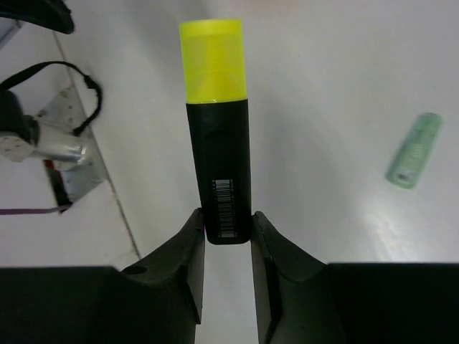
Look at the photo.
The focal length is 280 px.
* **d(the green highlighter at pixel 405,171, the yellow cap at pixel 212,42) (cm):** 28
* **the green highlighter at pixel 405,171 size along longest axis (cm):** 9
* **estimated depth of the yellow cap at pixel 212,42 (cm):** 11
